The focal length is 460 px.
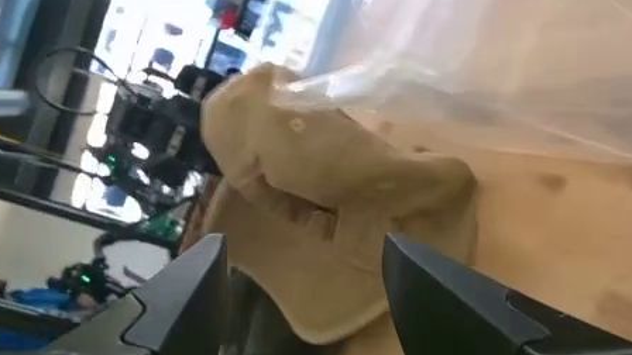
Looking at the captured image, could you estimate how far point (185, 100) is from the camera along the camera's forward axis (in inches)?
21.50

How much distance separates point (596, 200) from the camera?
0.776 feet

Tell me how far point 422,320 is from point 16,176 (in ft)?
14.904

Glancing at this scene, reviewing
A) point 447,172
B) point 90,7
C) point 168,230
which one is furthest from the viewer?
point 90,7

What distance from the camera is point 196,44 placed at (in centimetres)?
410.6

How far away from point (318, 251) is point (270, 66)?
0.155 metres

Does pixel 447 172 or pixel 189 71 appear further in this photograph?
pixel 189 71

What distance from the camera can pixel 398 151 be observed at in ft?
0.975

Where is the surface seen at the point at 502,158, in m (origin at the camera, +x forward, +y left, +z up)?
(0.308, -0.119, 0.012)

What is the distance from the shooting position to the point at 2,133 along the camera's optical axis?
3482 millimetres

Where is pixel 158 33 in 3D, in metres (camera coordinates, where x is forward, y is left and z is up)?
(4.030, 1.423, 1.307)

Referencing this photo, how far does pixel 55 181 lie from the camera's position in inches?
151.12

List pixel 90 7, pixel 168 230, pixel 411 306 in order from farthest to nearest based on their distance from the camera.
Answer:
1. pixel 90 7
2. pixel 168 230
3. pixel 411 306

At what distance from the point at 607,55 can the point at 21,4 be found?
4.005 meters

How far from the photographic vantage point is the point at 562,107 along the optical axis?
0.894 ft

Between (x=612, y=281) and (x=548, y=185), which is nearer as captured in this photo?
(x=612, y=281)

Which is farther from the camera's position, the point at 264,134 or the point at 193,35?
the point at 193,35

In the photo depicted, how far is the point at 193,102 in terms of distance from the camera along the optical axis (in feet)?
1.794

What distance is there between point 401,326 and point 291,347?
1.089 ft

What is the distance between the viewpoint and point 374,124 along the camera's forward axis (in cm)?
50.5

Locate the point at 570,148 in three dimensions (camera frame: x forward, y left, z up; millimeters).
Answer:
(259, -135, 15)

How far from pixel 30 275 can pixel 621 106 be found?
3.981 m

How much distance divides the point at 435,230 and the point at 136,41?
424.0 centimetres
